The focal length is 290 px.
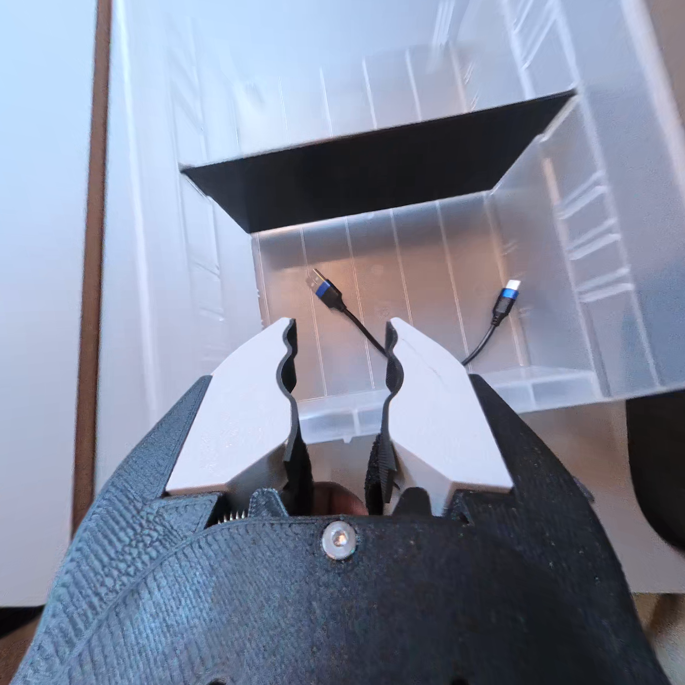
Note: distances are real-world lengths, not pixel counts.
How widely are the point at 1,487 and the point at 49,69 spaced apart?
1.086 feet

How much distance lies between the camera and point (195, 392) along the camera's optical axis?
0.281 ft

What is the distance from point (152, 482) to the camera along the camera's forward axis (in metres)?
0.062

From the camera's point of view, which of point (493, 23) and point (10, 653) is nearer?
point (493, 23)

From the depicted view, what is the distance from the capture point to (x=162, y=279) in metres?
0.123

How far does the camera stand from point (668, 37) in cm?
21.4

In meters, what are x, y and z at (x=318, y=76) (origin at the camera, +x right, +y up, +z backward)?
(-0.019, 0.210, -0.227)

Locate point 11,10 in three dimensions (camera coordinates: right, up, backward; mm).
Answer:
(-283, 283, -246)

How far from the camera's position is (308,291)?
213mm

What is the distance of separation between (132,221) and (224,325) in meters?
0.144

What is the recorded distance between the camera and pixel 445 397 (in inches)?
3.28

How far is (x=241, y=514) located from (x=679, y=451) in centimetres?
24.8

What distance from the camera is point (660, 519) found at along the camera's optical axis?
17.6 centimetres

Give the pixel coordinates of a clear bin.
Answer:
(578, 296)

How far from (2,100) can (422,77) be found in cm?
34.3

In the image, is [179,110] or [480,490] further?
[179,110]

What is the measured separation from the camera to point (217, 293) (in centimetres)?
16.2
